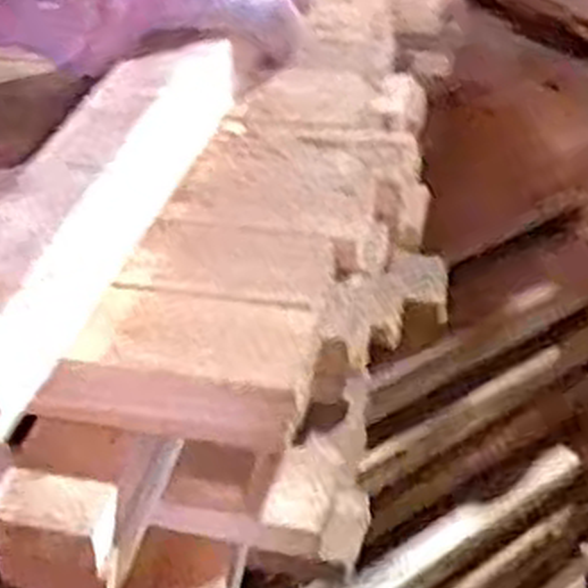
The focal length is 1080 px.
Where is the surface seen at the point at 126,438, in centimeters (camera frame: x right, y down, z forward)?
(-6.0, 5.2, 38.7)

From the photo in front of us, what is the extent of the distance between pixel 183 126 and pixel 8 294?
0.143 m

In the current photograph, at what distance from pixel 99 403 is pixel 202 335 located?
0.044 metres

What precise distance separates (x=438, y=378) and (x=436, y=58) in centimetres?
23.5

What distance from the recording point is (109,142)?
1.358ft

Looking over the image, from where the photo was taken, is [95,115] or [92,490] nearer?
[92,490]

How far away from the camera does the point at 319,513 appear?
1.392 ft

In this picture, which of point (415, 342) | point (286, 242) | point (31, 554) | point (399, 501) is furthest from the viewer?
point (399, 501)

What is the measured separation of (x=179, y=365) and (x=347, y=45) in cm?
24.9

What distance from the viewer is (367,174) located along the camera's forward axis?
0.451 m

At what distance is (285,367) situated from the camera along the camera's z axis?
0.362 meters

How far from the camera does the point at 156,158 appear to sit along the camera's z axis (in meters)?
0.432

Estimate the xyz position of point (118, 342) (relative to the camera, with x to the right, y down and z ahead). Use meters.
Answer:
(-0.061, 0.017, 0.376)

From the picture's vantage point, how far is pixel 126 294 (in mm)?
398

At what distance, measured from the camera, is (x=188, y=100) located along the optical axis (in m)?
0.460

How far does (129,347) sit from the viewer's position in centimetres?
37.4

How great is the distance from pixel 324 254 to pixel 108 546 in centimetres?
13.5

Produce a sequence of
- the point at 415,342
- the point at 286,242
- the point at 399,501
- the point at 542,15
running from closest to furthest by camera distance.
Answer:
the point at 286,242 → the point at 415,342 → the point at 399,501 → the point at 542,15

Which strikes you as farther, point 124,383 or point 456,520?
point 456,520

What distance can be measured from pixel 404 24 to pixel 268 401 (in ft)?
1.065

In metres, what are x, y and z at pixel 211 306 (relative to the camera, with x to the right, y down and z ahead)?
(-0.030, 0.005, 0.393)

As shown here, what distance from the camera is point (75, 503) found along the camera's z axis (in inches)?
14.25

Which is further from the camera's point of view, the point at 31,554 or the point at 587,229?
the point at 587,229
